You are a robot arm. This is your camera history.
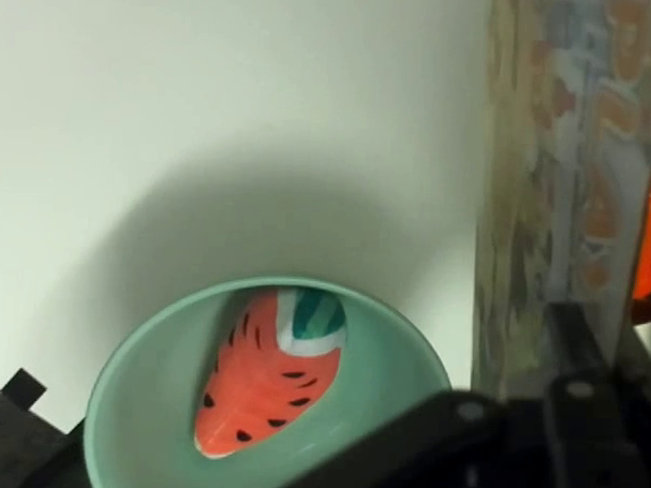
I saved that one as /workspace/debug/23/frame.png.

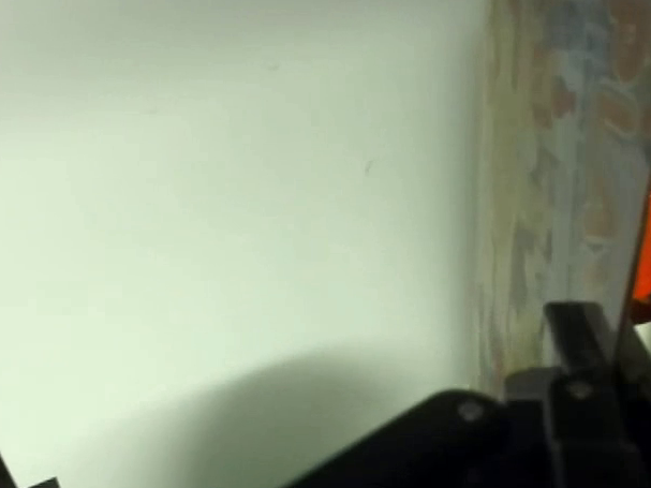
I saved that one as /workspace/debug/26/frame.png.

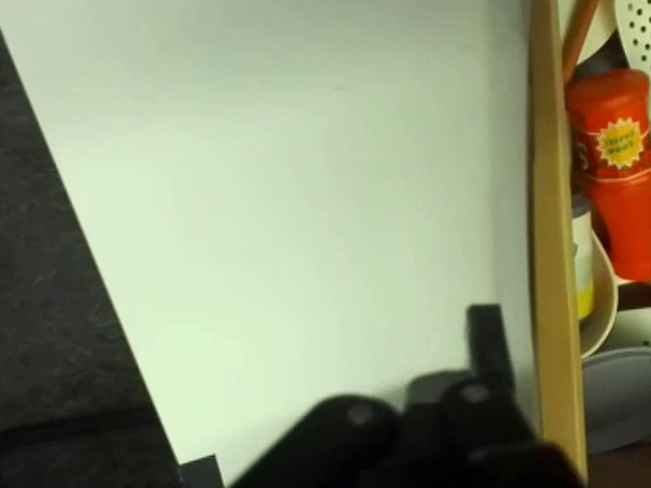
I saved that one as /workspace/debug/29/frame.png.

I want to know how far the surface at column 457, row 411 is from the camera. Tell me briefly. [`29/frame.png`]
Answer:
12 cm or so.
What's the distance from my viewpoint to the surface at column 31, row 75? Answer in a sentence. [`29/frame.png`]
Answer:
The surface at column 31, row 75 sits about 34 cm away.
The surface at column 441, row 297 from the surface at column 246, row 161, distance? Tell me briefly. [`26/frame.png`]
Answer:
Estimated: 11 cm.
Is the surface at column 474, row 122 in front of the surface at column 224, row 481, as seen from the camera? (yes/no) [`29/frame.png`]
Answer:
Yes.
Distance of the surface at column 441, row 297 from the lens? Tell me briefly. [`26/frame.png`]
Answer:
Looks like 37 cm.
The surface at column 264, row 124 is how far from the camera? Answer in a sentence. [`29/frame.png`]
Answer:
It's roughly 33 cm from the lens.
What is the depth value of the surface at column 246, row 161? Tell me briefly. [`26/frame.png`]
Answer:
About 35 cm.
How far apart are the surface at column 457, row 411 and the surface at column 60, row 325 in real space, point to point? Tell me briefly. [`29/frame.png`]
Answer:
About 117 cm.
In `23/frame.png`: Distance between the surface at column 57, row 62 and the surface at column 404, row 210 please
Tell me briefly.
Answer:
18 cm or so.
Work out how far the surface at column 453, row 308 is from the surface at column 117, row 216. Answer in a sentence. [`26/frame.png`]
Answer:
That's roughly 16 cm.
